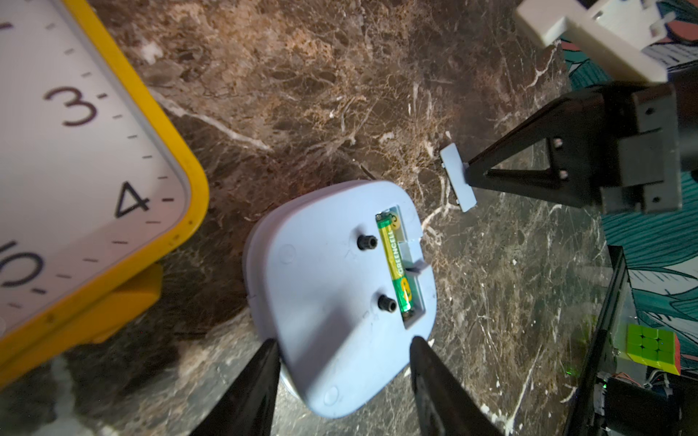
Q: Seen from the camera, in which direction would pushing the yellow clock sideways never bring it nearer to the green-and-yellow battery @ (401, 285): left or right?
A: left
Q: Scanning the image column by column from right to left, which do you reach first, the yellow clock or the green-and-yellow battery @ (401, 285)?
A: the green-and-yellow battery
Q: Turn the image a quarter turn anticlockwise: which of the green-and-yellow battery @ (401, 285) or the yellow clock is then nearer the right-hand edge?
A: the green-and-yellow battery
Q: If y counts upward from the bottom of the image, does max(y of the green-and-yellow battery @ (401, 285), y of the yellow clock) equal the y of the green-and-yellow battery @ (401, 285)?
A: no
